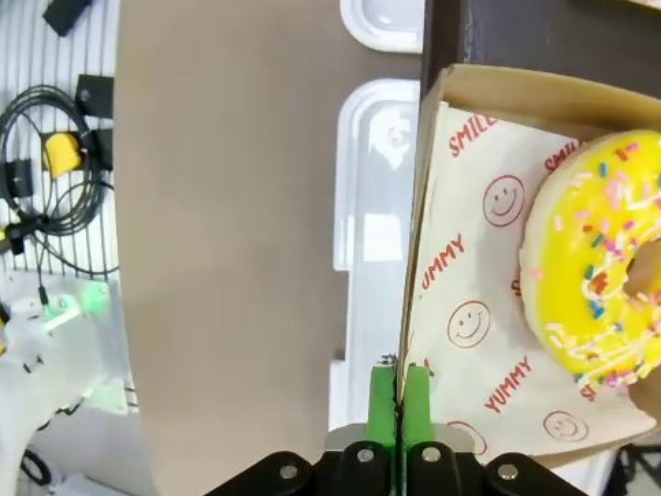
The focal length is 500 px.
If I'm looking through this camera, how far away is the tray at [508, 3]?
Approximately 8.8 in
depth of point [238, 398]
Approximately 21.9 in
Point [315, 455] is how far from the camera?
Approximately 21.9 in
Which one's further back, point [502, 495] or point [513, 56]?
Point [513, 56]
